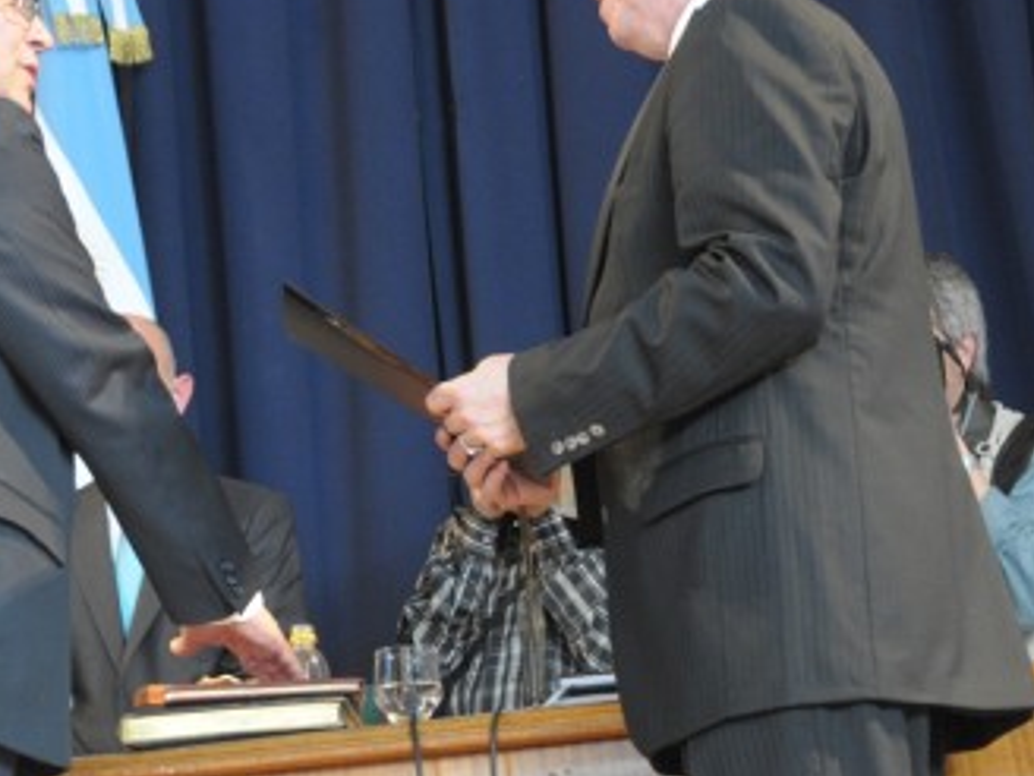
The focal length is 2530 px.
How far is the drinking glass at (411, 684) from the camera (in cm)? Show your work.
Opposite edges: (406, 644), (406, 722)
Physical size ≈ 10.1 cm
Apparent size = 722 - 644 = 78 px
Depth = focal length · physical size / apparent size = 2530 · 10.1 / 78 = 327.6 cm
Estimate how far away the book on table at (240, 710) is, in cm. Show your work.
Opposite edges: (117, 722), (359, 699)
Physical size ≈ 30.7 cm
Apparent size = √((359 - 117)² + (722 - 699)²) = 243 px
Depth = focal length · physical size / apparent size = 2530 · 30.7 / 243 = 319.6 cm
